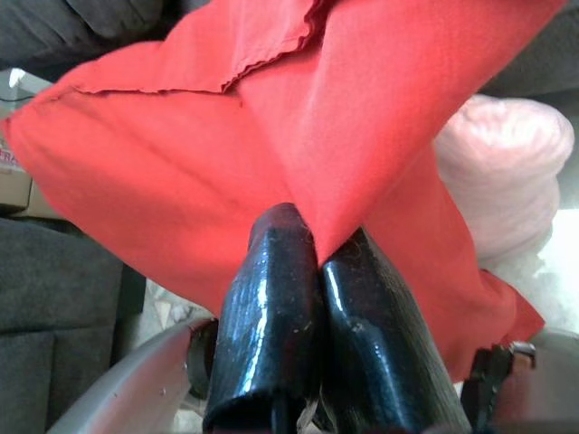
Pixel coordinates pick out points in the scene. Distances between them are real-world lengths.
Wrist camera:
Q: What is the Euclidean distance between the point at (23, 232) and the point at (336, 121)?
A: Approx. 39.3 inches
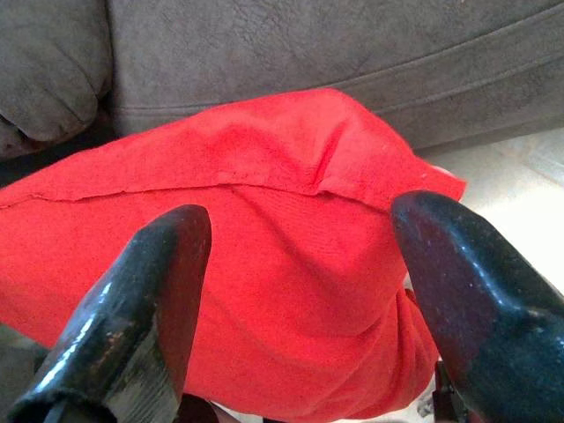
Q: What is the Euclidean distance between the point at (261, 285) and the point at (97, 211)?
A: Approx. 3.8 inches
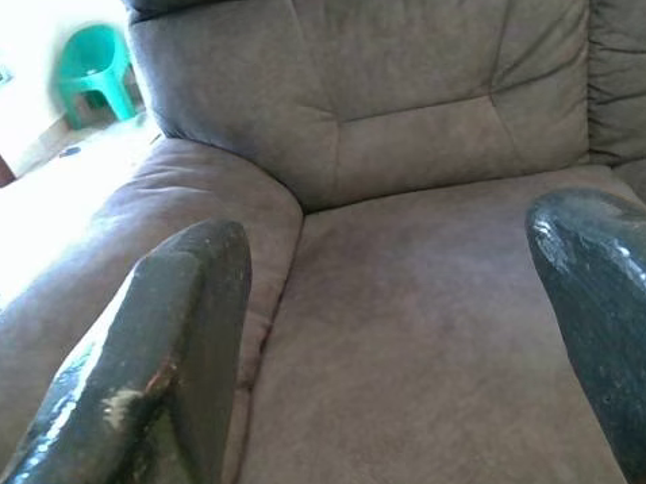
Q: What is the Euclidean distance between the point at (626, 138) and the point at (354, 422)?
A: Approx. 23.8 inches
